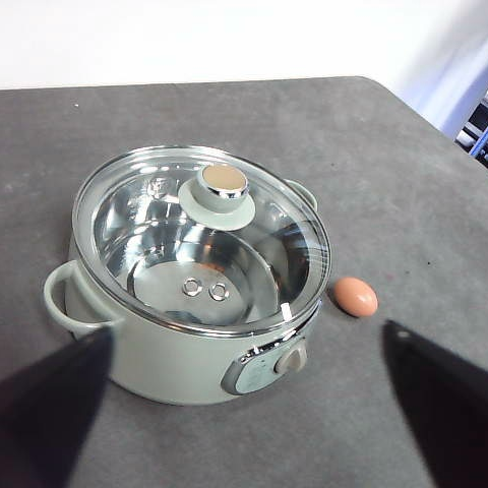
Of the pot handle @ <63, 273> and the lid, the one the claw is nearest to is the pot handle.
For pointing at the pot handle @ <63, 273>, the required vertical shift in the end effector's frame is down.
